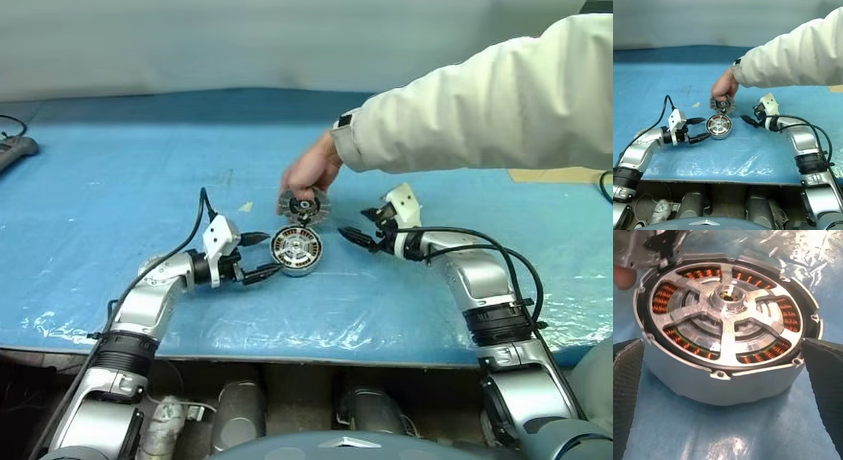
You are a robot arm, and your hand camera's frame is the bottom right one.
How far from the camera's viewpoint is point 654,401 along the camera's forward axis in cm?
12.3

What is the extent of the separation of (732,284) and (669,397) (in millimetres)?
70

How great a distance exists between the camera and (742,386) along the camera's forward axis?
110 millimetres

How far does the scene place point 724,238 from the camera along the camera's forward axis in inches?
9.52

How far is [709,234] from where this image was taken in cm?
24.1

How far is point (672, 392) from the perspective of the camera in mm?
129

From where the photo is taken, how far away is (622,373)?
0.077 metres

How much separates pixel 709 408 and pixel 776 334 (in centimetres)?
4.7

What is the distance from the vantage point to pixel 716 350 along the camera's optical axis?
4.46 inches

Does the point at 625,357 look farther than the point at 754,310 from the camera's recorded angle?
No

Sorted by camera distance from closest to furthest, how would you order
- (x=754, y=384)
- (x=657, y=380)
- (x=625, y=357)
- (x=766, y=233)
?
(x=625, y=357) < (x=754, y=384) < (x=657, y=380) < (x=766, y=233)

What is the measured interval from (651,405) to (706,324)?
46mm

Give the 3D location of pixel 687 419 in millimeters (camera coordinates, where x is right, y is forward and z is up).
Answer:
(-19, 121, -35)

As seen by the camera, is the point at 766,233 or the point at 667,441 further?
the point at 766,233

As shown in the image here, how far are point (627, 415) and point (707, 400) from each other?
0.140ft

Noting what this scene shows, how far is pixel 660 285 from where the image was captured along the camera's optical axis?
13.4cm

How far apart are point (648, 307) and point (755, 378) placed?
0.059 metres

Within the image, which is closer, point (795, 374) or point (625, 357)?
point (625, 357)

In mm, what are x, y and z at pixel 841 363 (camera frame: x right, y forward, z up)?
(32, 80, -5)

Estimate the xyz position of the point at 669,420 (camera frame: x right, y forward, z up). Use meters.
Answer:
(-0.027, 0.119, -0.035)

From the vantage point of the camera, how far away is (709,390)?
0.111 m

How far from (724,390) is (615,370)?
0.051m

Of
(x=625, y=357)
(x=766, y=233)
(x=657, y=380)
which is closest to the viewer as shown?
(x=625, y=357)
